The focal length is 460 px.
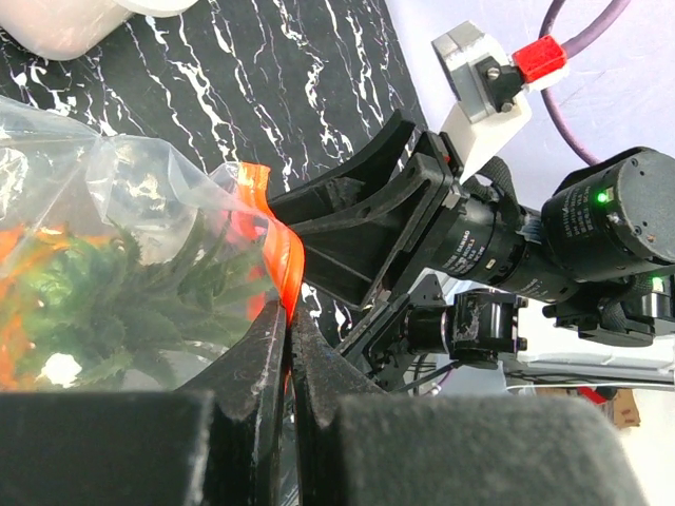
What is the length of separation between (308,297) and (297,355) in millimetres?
386

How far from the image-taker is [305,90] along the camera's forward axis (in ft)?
1.695

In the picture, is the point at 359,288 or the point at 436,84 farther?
the point at 436,84

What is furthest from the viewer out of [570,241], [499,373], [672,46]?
[499,373]

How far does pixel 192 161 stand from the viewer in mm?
389

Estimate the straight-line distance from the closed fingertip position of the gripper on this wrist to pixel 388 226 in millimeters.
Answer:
123

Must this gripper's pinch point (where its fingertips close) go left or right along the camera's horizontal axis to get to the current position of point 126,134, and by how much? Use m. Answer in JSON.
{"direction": "left", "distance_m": 0.150}

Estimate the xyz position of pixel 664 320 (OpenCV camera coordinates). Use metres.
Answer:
(0.203, 0.042, 0.301)

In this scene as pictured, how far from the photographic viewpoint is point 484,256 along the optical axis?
0.921 ft

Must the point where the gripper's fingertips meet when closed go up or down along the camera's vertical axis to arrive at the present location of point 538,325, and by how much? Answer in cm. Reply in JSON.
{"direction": "down", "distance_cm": 5.7}

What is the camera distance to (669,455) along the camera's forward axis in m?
2.693

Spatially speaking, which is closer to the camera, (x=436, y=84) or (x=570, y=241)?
(x=570, y=241)

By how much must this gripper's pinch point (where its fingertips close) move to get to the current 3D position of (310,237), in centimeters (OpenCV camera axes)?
(0.0, -2.9, 12.2)

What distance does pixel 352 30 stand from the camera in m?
0.603

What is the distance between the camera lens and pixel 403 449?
0.032m

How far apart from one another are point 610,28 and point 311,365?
0.682 meters

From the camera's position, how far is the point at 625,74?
2.009 ft

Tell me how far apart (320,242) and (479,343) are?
312mm

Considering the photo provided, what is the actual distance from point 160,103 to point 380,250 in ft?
0.779

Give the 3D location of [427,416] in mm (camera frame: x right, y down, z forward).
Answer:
(6, 12, 34)

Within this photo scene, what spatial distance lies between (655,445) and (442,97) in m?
2.896

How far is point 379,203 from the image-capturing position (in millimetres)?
249

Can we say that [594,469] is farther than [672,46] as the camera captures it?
No

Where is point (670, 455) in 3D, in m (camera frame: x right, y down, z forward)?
(1.842, 1.132, 2.690)

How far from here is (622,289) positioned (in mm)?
288

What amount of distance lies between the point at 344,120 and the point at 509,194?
32.4 cm

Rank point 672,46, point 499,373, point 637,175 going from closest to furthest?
point 637,175, point 672,46, point 499,373
